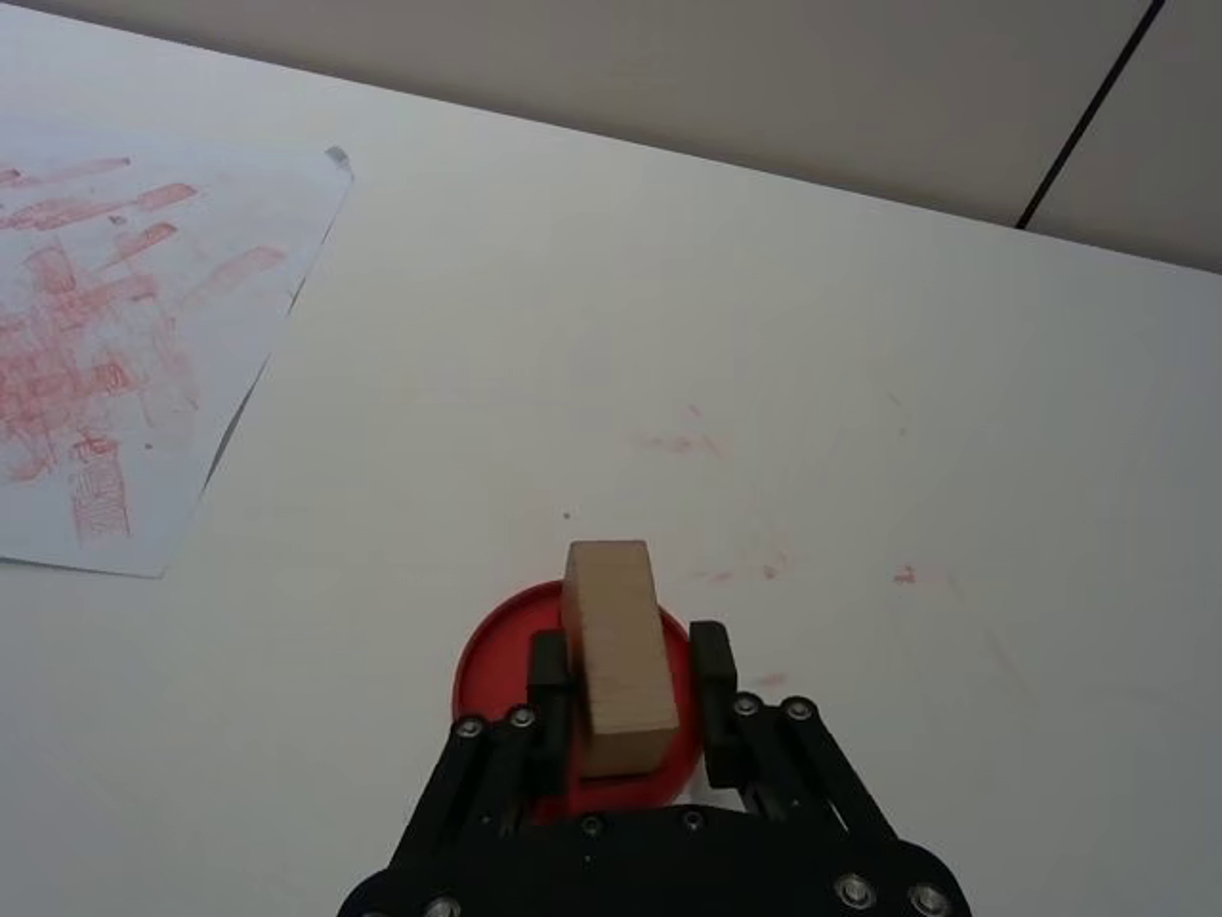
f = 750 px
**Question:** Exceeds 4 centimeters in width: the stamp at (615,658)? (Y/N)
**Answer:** N

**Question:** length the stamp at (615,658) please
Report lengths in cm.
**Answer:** The overall length of the stamp at (615,658) works out to 5.2 centimeters.

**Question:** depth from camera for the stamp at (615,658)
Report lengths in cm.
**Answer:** From the viewpoint of this photo, the stamp at (615,658) is 16.4 centimeters away.

